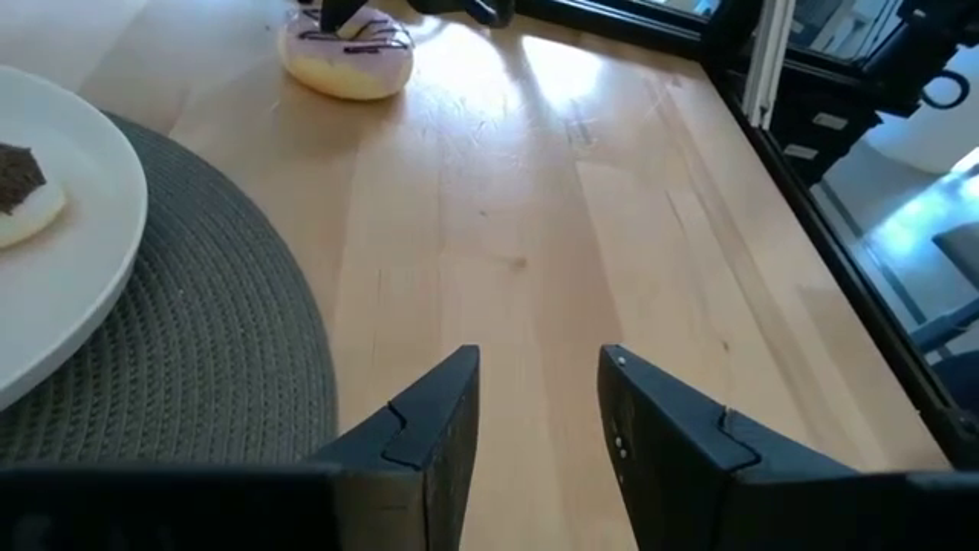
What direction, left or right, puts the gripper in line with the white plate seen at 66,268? Pretty sure it's left.
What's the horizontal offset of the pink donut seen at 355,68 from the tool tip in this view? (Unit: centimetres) That's 9.5cm left.
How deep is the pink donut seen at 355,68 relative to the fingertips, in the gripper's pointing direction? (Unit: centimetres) Something like 22.9cm.
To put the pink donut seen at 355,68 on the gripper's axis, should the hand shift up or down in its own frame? Shift up.
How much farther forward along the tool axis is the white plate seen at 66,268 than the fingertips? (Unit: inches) Around 3.1in forward.
